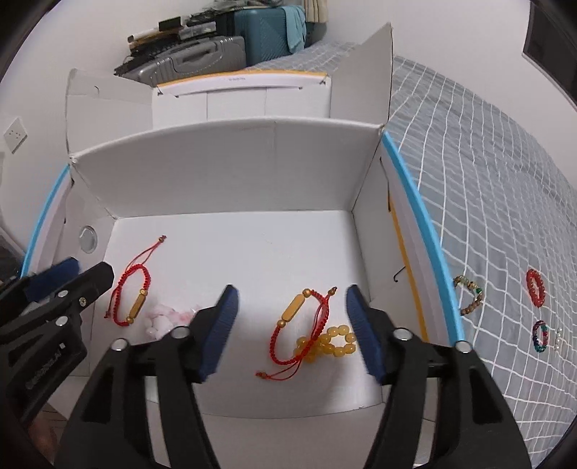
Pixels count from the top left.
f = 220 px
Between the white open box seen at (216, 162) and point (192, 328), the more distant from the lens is the white open box seen at (216, 162).
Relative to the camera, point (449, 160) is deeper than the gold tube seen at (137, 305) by 8 inches.
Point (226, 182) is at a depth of 8 inches.
